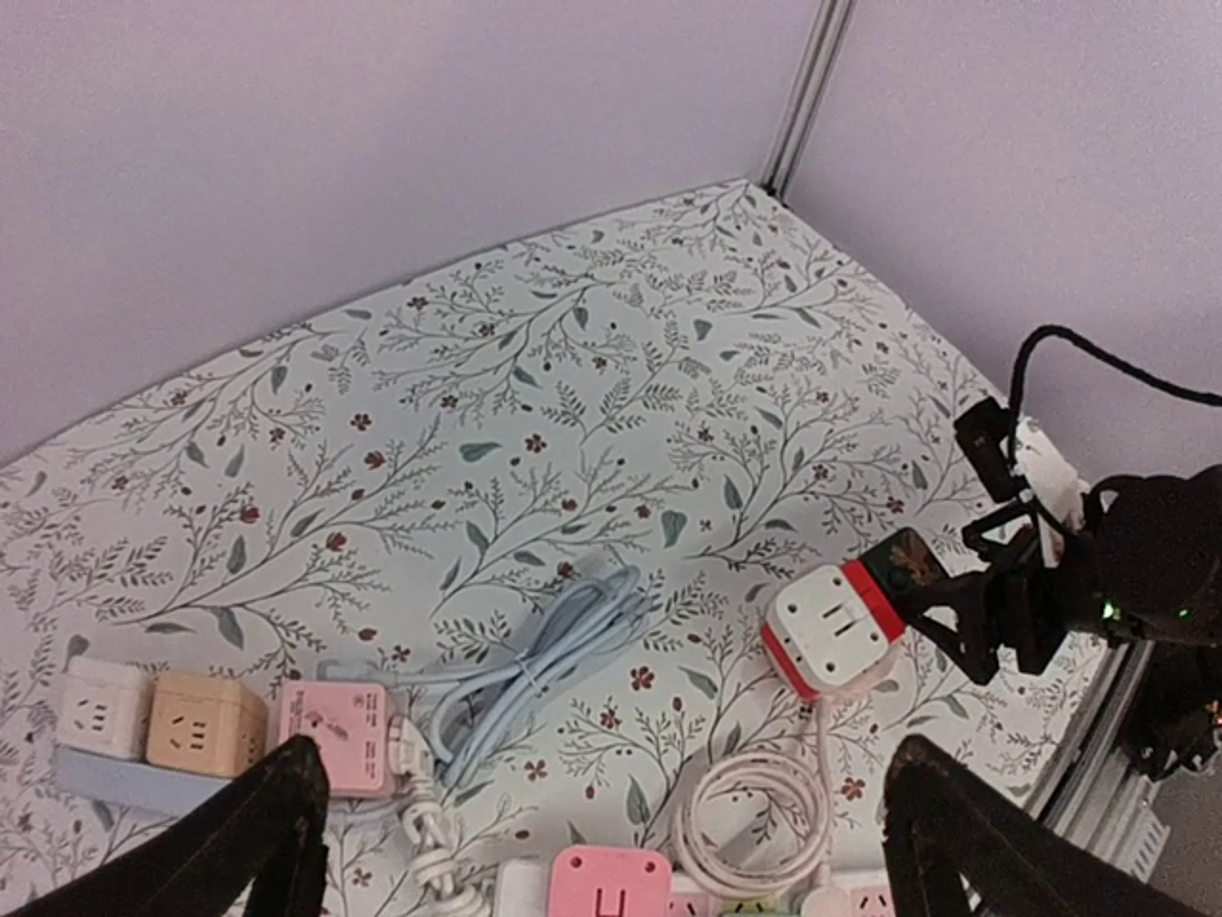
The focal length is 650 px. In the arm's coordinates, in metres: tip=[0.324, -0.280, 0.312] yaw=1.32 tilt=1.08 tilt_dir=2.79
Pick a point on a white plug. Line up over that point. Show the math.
White plug: pixel (829, 631)
Where the gripper would land: (516, 845)
Error right in the picture ≈ 0.162 m
Error up in the picture ≈ 0.109 m
Picture right, in the arm's axes = (cos(yaw), sin(yaw)) = (cos(1.32), sin(1.32)) = (0.248, 0.969)
Picture up, in the arm's axes = (-sin(yaw), cos(yaw)) = (-0.969, 0.248)
Move = error right × picture right + error up × picture up = 0.162 × (0.248, 0.969) + 0.109 × (-0.969, 0.248) = (-0.065, 0.184) m
Goal = tip + move = (0.324, -0.280) + (-0.065, 0.184) = (0.259, -0.096) m
Distance to move = √((-0.065)² + 0.184²) = 0.195 m
Lined up before the move (within 0.02 m)? 0.195 ≥ 0.02, so no
